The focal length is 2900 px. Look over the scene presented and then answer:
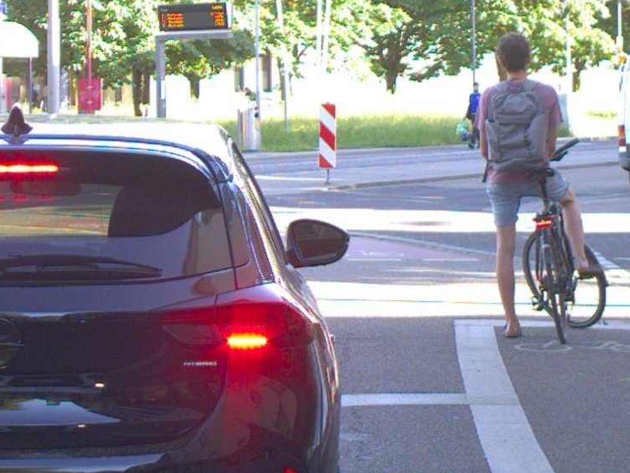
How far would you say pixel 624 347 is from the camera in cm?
1749

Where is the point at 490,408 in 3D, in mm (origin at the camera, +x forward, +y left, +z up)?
(14126, -851, -826)

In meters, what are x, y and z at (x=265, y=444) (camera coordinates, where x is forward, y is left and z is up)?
(7.01, 0.12, -0.50)

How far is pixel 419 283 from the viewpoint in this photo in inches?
900

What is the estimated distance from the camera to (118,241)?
725 centimetres

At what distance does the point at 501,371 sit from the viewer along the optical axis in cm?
1593

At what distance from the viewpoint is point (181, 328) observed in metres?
7.02

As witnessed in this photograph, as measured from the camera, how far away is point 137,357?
6.93 metres

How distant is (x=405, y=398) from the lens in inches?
570

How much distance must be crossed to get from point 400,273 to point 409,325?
5.05 meters

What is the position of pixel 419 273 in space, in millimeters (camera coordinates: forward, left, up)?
(23854, -856, -302)

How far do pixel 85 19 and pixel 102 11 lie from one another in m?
9.79

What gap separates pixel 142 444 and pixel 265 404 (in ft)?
1.03

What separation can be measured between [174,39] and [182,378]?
69107mm

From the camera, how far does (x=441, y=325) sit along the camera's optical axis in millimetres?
18904

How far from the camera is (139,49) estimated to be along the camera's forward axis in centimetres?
7595
